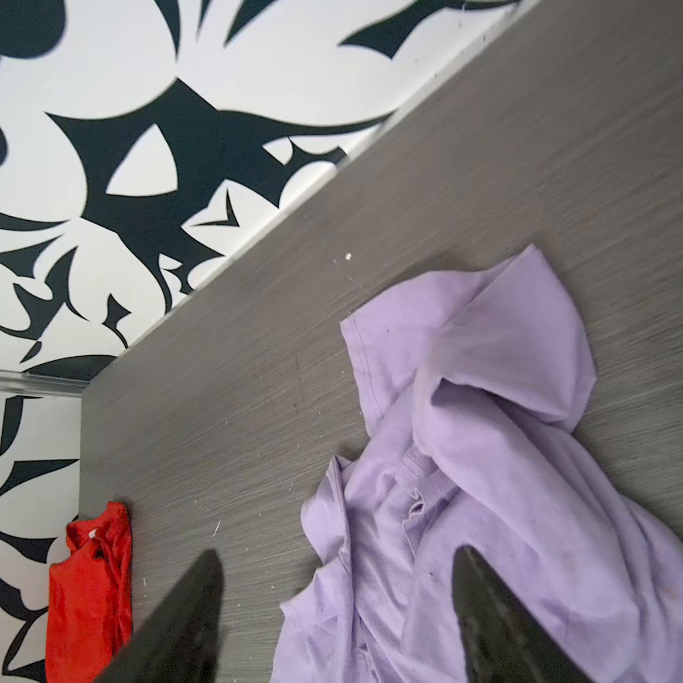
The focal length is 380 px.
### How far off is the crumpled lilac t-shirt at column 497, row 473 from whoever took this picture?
about 229 millimeters

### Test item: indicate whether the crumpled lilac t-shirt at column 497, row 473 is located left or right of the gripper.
right

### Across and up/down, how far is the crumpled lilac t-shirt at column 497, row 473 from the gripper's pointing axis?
97 millimeters right, then 79 millimeters down

